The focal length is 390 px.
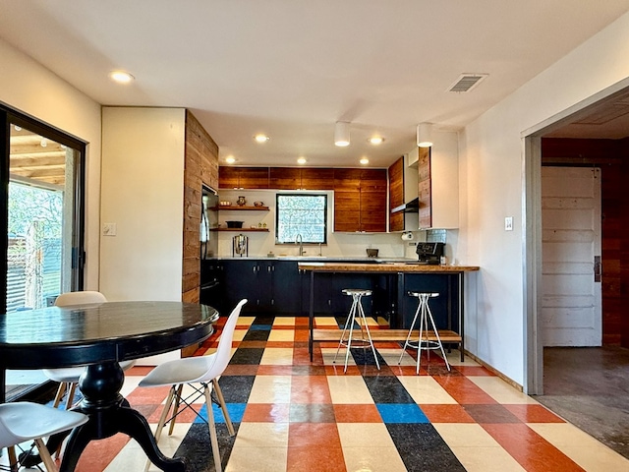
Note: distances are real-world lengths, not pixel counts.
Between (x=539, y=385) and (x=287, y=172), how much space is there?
455 cm

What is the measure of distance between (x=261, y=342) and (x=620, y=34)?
3954mm

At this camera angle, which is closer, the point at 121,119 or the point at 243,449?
the point at 243,449

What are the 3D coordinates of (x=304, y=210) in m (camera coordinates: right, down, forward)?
(-0.18, -0.43, 6.64)

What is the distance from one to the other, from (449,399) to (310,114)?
2.75 meters

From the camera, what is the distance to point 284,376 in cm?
327

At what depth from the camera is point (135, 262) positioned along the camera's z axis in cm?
357

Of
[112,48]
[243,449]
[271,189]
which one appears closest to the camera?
[243,449]

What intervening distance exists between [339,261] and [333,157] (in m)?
1.54

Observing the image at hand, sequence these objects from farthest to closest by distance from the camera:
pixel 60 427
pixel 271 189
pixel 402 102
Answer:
1. pixel 271 189
2. pixel 402 102
3. pixel 60 427

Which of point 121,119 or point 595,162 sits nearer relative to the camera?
point 121,119

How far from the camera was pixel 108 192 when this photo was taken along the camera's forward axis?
358 cm

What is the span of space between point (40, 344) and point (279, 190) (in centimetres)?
511

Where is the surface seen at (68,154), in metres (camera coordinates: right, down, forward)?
(-2.07, -0.68, 3.26)

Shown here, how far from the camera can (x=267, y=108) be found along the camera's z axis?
11.9 ft

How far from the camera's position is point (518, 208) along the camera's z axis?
121 inches

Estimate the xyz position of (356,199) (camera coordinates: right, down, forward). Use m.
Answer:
(0.68, -0.60, 6.35)

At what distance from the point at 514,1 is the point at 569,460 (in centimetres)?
238

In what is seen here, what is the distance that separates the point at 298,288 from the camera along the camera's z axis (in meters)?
5.95

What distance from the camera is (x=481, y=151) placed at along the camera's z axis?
3736 mm

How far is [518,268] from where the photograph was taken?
309cm

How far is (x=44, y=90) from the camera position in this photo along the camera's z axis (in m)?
2.83

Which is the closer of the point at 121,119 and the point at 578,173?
the point at 121,119
